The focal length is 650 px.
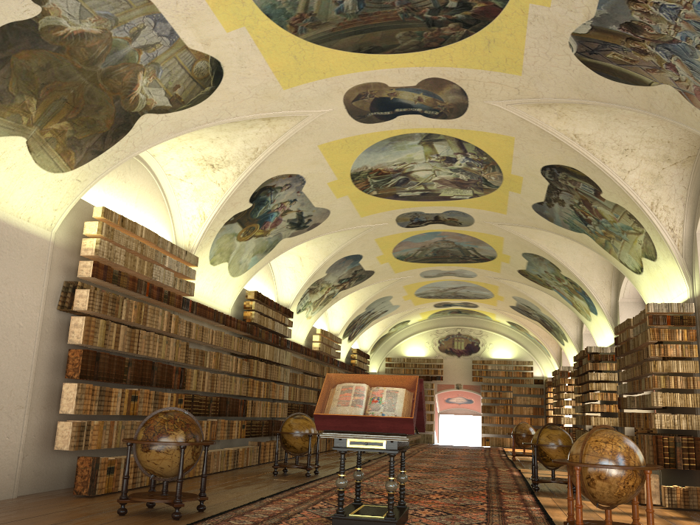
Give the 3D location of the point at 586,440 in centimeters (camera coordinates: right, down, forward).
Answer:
(289, 217, 794)

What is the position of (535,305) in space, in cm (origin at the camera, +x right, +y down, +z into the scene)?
(820, 191, 2889)

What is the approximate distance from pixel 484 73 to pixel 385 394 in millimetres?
6174

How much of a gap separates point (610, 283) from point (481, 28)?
1277 centimetres

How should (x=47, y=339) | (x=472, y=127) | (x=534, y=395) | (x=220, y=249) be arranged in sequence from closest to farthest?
(x=47, y=339) < (x=472, y=127) < (x=220, y=249) < (x=534, y=395)

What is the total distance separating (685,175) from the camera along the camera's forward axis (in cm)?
1265

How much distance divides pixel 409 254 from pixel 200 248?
1077 cm

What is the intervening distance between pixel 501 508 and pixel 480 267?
1593cm

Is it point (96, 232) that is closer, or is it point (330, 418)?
point (330, 418)

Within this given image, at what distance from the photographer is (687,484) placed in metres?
13.2

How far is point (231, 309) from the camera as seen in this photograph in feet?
61.5

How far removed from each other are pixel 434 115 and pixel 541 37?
367 cm

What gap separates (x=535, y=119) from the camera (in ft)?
41.2

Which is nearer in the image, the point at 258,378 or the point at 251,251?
the point at 251,251

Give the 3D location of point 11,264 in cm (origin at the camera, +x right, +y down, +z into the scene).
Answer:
(-511, 3, 990)

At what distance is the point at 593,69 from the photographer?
10.1m

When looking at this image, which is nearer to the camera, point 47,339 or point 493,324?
point 47,339

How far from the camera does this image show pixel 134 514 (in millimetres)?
8862

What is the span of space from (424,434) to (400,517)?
2941 cm

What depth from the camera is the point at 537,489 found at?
13883mm

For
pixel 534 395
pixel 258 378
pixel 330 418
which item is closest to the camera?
pixel 330 418

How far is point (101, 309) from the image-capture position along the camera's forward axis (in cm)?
1122

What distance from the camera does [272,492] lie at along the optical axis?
11800 mm
